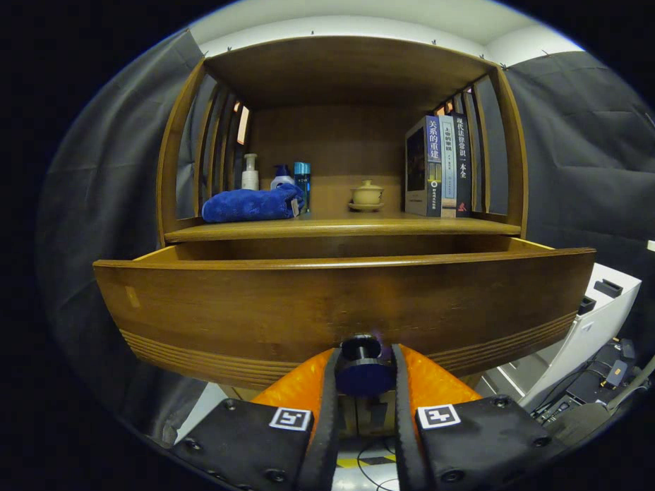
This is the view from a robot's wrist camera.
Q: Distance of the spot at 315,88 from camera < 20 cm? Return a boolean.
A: false
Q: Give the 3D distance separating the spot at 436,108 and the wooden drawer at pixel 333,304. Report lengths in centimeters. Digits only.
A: 72.9
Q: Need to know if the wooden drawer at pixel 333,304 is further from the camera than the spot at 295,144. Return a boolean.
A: false
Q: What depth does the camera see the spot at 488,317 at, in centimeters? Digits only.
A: 12.7
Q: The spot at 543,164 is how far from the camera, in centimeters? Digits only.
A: 62.5
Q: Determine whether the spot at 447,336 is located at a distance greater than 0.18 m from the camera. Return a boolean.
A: false
